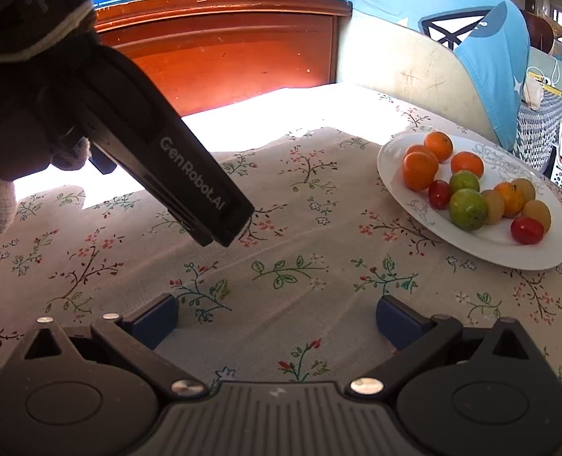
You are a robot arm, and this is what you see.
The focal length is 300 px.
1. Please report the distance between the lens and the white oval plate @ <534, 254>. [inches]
Somewhere near 6.5 in.
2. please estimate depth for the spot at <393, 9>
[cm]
35.3 cm, roughly.
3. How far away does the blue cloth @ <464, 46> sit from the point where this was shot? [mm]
Depth: 294 mm.
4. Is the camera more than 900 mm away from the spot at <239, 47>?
no
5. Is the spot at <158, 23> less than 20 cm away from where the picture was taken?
no
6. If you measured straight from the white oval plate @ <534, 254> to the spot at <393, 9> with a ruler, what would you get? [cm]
39.9 cm
